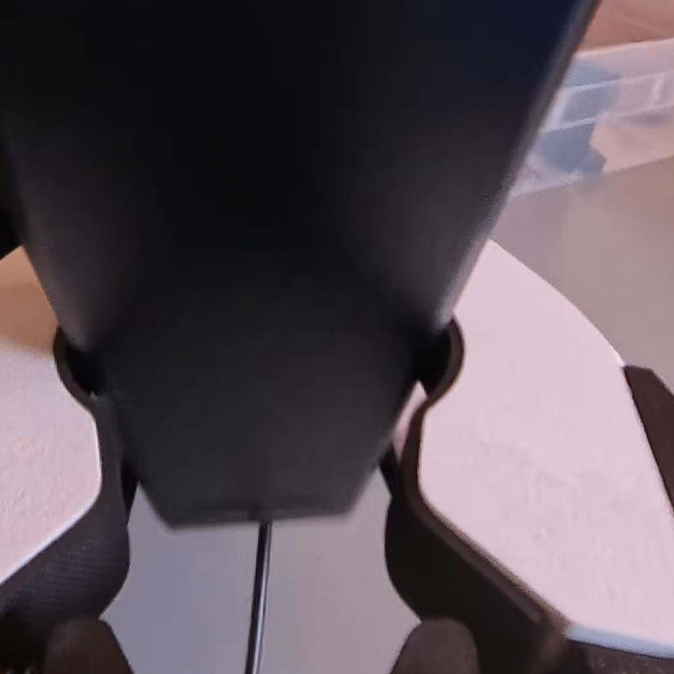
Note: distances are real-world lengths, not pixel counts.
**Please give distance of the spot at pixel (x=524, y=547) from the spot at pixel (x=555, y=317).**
Just about 4.1 centimeters.

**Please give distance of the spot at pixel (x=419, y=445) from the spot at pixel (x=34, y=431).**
Just about 4.5 centimeters.

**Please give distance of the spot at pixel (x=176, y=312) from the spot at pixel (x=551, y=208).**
Just about 42.8 centimeters.

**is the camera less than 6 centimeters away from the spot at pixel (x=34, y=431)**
No.

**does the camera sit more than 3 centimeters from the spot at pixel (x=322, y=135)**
Yes.

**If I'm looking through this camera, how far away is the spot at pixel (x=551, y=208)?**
It's roughly 46.7 centimeters from the lens.

